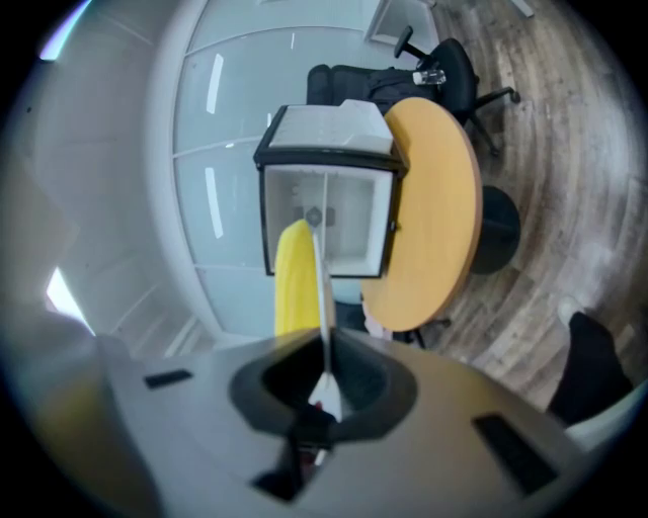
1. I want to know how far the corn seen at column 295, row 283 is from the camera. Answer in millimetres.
129
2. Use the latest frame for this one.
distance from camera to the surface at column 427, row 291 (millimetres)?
331
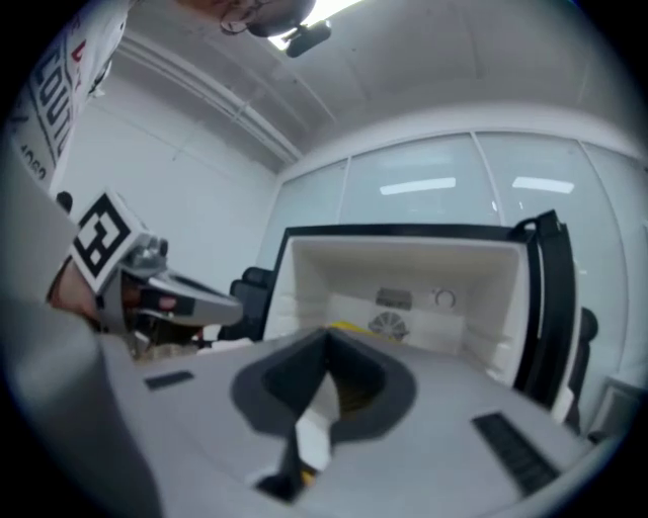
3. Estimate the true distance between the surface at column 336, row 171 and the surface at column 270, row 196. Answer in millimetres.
1070
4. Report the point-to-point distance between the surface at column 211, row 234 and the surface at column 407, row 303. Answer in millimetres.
1835
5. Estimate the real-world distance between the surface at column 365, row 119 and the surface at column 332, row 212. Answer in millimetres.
1287
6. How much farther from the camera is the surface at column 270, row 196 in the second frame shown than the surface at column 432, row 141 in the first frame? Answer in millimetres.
1703
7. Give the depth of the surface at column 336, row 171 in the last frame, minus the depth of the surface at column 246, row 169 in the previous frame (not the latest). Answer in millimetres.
396
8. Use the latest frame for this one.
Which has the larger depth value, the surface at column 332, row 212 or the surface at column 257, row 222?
surface at column 257, row 222
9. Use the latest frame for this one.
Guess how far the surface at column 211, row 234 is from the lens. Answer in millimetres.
1414
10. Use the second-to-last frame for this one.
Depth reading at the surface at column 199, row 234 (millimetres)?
1169
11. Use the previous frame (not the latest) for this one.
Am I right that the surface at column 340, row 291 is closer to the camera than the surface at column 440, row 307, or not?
no
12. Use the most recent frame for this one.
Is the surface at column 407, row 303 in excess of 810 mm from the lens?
no
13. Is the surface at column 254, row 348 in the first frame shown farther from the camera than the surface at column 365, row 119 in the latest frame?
no
